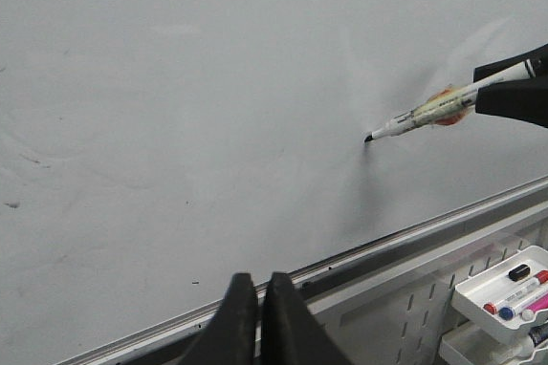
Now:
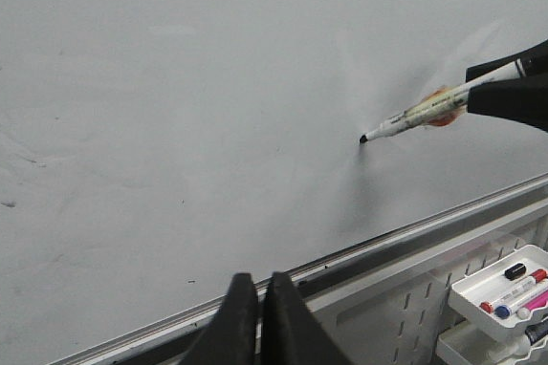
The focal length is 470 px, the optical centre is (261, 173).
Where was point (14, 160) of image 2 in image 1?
[18, 160]
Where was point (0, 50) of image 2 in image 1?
[4, 49]
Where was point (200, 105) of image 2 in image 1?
[204, 105]
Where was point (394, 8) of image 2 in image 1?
[399, 7]
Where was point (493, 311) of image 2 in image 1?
[496, 313]
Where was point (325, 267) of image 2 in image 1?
[329, 268]
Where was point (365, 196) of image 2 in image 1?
[370, 197]
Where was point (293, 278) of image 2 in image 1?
[296, 279]
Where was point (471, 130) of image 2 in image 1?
[476, 130]
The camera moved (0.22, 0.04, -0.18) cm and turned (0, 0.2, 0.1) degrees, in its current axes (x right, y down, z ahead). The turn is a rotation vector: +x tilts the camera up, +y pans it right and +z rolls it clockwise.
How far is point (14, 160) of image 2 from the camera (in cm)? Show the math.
Match in image 1: (18, 160)
Lens distortion: small
With the camera's turn undone = (18, 160) rotated by (0, -0.2, -0.1) degrees = (16, 160)
Parallax in x = 16 - 14 = 2 px, too small to triangulate
Depth ≈ 25.1 cm
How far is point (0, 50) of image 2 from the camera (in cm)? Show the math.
Match in image 1: (4, 49)
Lens distortion: small
With the camera's turn undone = (4, 49) rotated by (0, -0.2, -0.1) degrees = (2, 49)
Parallax in x = 2 - 0 = 2 px, too small to triangulate
Depth ≈ 23.0 cm
